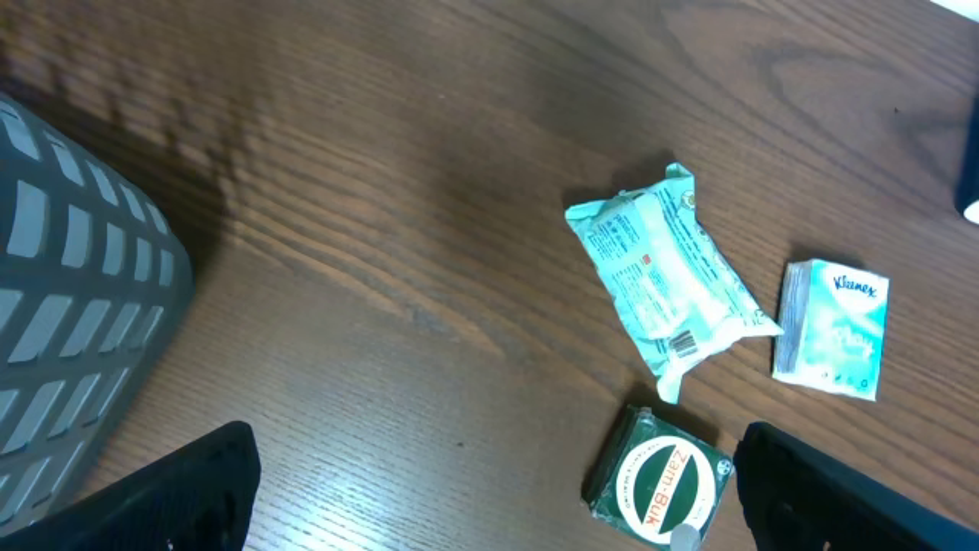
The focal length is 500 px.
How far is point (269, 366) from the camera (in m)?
0.281
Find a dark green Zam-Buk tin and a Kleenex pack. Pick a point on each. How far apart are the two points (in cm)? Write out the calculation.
Dark green Zam-Buk tin: at (661, 475), depth ≈ 26.8 cm
Kleenex pack: at (834, 296), depth ≈ 28.7 cm
Difference across the image ≈ 14.4 cm
Depth difference = 28.7 − 26.8 = 1.9 cm
Total distance = √(difference across the image² + depth difference²) = √(14.4² + 1.9²) = 14.5 cm
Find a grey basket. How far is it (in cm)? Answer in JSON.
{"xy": [97, 280], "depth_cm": 17.9}
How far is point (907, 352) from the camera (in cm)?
31.9
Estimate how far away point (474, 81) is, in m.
0.316
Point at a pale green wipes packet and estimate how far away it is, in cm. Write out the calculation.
Location: (689, 311)
Opposite edges: (629, 191), (715, 352)
Size in pixels = √((715 − 629)² + (352 − 191)²) = 183 px
Physical size ≈ 10.0 cm
Distance from the camera = focal length × physical size / size in pixels = 500 × 10.0 / 183 = 27.3 cm
